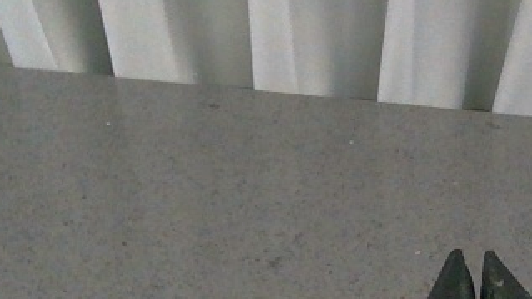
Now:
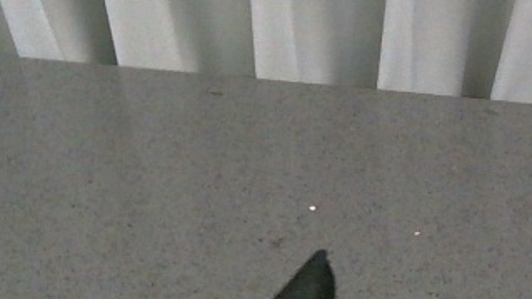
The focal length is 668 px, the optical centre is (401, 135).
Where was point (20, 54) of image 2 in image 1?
[15, 64]
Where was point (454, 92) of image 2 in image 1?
[455, 105]
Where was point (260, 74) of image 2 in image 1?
[259, 86]
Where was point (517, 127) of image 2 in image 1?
[520, 141]
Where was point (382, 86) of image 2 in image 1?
[382, 98]
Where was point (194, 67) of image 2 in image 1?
[191, 78]
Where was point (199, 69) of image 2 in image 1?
[196, 80]
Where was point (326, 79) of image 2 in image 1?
[324, 91]
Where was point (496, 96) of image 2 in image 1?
[498, 108]
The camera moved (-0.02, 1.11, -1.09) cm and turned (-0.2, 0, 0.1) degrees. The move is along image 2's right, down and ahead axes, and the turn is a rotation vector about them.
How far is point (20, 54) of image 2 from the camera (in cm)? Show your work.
Match in image 1: (15, 64)
Lens distortion: small
Corrected for the turn = (15, 64) rotated by (0.2, 0, -0.1) degrees = (15, 62)
Shift in y = 62 - 54 = 8 px, too small to triangulate
Estimated depth ≈ 75.6 cm
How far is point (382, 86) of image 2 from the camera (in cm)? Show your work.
Match in image 1: (382, 98)
Lens distortion: small
Corrected for the turn = (382, 98) rotated by (0.2, 0, -0.1) degrees = (382, 96)
Shift in y = 96 - 86 = 10 px
Pixels from centre = 96 - 135 = -39 px
Depth = (focal length * move down - pixels from centre * move ahead) / shift = (668 * 1.11 - (-39) * (-1.09)) / 10 = (741.48 - 42.51) / 10 = 698.97 / 10 = 69.9 cm
